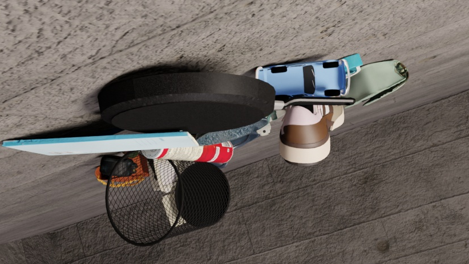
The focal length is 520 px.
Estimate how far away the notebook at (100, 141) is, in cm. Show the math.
Endpoints: (3, 146), (193, 138)
True size ≈ 28.8 cm
Apparent size = sqrt((193 - 3)^2 + (146 - 138)^2) = 190 px
Distance = focal length * true size / apparent size = 520 * 28.8 / 190 = 78.8 cm
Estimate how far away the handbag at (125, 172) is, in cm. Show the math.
Endpoints: (94, 173), (149, 168)
True size ≈ 13.5 cm
Apparent size = sqrt((149 - 94)^2 + (173 - 168)^2) = 55 px
Distance = focal length * true size / apparent size = 520 * 13.5 / 55 = 127.6 cm
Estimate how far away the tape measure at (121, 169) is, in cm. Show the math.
Endpoints: (99, 164), (137, 166)
True size ≈ 7.8 cm
Apparent size = sqrt((137 - 99)^2 + (166 - 164)^2) = 38 px
Distance = focal length * true size / apparent size = 520 * 7.8 / 38 = 106.7 cm
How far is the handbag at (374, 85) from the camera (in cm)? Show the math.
Endpoints: (346, 95), (404, 65)
True size ≈ 13.5 cm
Apparent size = sqrt((404 - 346)^2 + (95 - 65)^2) = 65 px
Distance = focal length * true size / apparent size = 520 * 13.5 / 65 = 108.0 cm
